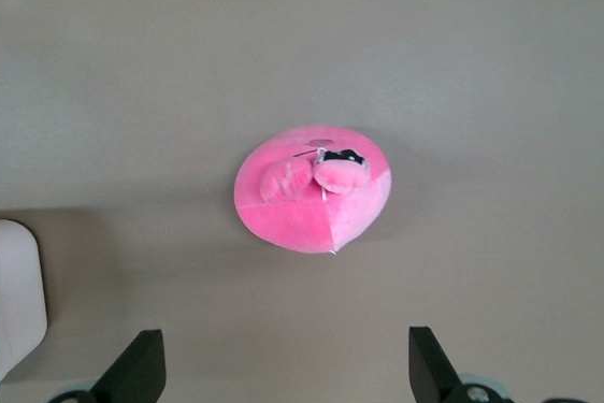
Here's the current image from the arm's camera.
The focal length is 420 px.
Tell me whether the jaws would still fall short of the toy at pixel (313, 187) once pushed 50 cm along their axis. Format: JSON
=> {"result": false}
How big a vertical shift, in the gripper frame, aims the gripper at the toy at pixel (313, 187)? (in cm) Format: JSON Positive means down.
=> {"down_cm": -2.7}
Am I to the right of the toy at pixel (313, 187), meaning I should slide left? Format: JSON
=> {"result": false}
